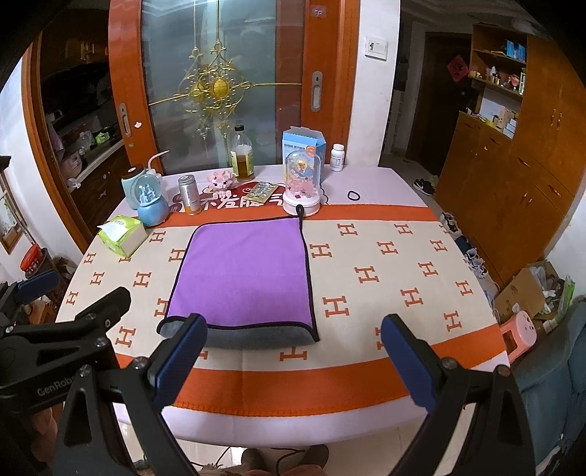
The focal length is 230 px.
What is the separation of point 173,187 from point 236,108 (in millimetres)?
381

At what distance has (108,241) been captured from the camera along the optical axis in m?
0.46

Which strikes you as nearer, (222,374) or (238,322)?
(222,374)

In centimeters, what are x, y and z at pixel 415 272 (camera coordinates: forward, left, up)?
(47.8, -28.9, -5.0)

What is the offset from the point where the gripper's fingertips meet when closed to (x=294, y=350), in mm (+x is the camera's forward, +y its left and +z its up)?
(228, 1, -131)

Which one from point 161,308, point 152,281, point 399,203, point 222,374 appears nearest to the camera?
point 222,374

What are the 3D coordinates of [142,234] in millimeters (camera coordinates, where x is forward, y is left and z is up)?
(517, 419, 49)

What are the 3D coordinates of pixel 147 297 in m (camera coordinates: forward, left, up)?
(0.412, 0.324, -0.100)

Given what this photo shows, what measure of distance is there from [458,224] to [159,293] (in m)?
2.33

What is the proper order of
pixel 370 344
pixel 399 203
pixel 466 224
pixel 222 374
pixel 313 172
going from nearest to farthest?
pixel 222 374, pixel 370 344, pixel 313 172, pixel 399 203, pixel 466 224

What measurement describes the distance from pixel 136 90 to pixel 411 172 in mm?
2988

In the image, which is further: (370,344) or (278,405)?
(370,344)

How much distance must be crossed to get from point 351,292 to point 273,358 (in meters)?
0.20

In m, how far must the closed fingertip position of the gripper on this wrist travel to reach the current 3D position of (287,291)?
0.31

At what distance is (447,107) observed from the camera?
187.7cm

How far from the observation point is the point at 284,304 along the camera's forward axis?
0.42 m

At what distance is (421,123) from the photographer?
8.229 ft

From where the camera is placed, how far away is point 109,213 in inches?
51.60

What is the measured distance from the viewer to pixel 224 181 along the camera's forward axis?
64.3cm

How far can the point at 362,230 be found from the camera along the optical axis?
57.6 centimetres

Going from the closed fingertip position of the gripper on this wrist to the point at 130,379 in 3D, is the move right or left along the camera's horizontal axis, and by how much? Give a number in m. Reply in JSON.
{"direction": "left", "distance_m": 0.067}

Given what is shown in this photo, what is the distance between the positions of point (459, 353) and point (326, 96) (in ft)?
2.90

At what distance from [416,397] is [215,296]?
410 mm

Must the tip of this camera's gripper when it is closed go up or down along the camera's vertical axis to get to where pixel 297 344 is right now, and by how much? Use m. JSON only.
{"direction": "down", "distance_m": 0.120}

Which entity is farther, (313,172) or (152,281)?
(313,172)

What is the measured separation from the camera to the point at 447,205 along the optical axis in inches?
73.67

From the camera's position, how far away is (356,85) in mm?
633
